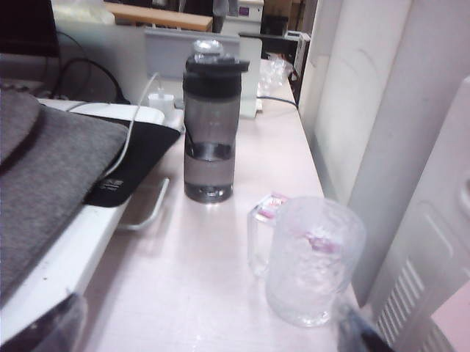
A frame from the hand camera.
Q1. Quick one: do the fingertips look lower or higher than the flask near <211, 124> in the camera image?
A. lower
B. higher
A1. A

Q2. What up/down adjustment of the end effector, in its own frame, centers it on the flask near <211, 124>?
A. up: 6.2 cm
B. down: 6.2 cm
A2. B

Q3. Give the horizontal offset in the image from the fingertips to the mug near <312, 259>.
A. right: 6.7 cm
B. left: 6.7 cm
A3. A

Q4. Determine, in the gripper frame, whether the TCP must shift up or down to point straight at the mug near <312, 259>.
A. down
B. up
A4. A

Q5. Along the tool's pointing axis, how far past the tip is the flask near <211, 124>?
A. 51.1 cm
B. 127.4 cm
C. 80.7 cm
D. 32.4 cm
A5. D

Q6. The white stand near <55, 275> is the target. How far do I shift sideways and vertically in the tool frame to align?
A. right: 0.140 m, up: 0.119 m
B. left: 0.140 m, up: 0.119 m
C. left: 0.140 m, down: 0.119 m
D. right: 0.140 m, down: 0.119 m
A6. C

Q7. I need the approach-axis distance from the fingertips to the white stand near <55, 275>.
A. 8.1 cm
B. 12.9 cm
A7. B

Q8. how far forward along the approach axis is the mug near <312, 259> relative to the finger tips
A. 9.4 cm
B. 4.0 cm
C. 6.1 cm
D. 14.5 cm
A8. D

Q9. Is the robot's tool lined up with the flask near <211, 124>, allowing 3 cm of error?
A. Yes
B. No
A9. B

